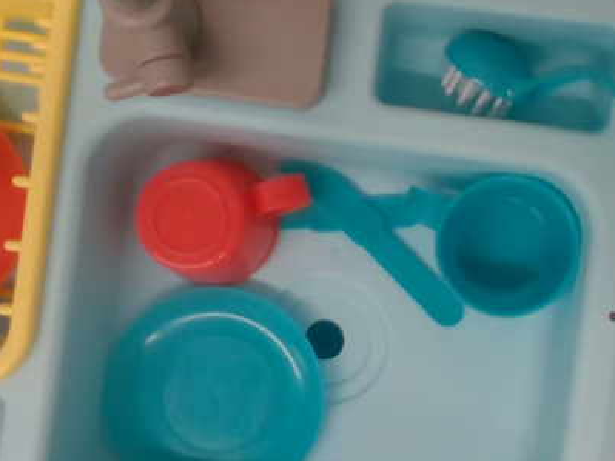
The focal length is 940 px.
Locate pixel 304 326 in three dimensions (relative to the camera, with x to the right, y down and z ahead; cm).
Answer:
(-0.1, 4.4, 42.8)

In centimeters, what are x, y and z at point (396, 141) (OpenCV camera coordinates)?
(3.5, -3.5, 36.4)

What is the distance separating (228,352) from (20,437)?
9.3cm

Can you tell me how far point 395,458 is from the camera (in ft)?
1.39

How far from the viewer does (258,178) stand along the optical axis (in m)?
0.42

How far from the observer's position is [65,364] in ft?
1.26

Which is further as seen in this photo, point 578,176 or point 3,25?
point 3,25

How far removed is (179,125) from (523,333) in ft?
0.57

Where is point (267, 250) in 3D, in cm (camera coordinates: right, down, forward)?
(-1.8, 0.9, 42.1)

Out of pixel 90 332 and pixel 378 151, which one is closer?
pixel 378 151

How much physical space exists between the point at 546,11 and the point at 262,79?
0.366 feet

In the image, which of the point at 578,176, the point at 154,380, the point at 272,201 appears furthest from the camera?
the point at 154,380

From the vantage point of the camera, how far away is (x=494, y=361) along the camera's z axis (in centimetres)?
41.7

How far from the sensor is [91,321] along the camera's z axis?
1.319ft

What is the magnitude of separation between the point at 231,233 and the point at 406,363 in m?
0.10

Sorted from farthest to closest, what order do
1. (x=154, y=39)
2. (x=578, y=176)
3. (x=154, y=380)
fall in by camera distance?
1. (x=154, y=380)
2. (x=578, y=176)
3. (x=154, y=39)

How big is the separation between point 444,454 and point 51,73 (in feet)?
0.76

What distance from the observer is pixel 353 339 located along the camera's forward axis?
1.397ft

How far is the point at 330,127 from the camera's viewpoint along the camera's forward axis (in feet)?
1.20

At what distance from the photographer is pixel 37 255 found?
370 mm

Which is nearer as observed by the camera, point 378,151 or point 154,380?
point 378,151

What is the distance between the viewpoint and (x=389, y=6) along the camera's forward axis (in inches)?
14.44

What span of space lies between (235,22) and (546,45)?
0.422 feet
